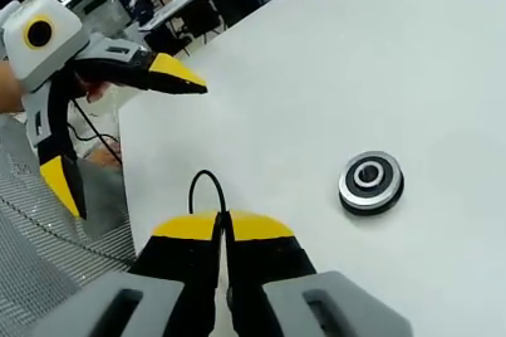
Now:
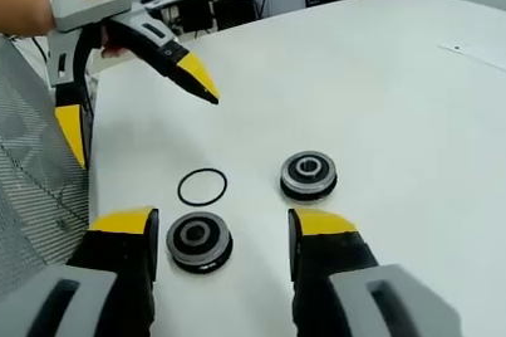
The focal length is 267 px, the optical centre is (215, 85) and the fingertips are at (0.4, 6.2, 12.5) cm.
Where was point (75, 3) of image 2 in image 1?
[32, 58]
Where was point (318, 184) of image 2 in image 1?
[383, 194]
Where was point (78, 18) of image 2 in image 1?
[41, 72]
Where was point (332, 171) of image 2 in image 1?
[396, 173]
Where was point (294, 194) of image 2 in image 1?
[359, 212]
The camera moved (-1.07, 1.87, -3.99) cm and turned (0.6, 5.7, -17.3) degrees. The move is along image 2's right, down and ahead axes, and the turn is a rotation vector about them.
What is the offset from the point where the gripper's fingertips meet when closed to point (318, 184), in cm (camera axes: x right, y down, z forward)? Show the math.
In image 1: (383, 194)
Lens distortion: too large to triangulate
Estimated depth ≈ 17.0 cm
Right of the camera ≈ 7.3 cm
Down from the camera ≈ 7.0 cm
From the fingertips = (right, down, depth) - fingertips = (7.3, 7.0, 17.0) - (0.4, 6.2, 12.5) = (6.9, 0.8, 4.5) cm
If I closed now, would that point be between the fingertips? no
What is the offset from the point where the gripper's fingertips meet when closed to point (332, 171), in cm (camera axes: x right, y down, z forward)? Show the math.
In image 1: (396, 173)
Lens distortion: too large to triangulate
Estimated depth ≈ 17.6 cm
Right of the camera ≈ 8.6 cm
Down from the camera ≈ 6.4 cm
From the fingertips = (right, down, depth) - fingertips = (8.6, 6.4, 17.6) - (0.4, 6.2, 12.5) = (8.2, 0.2, 5.1) cm
If I closed now, would that point be between the fingertips? no
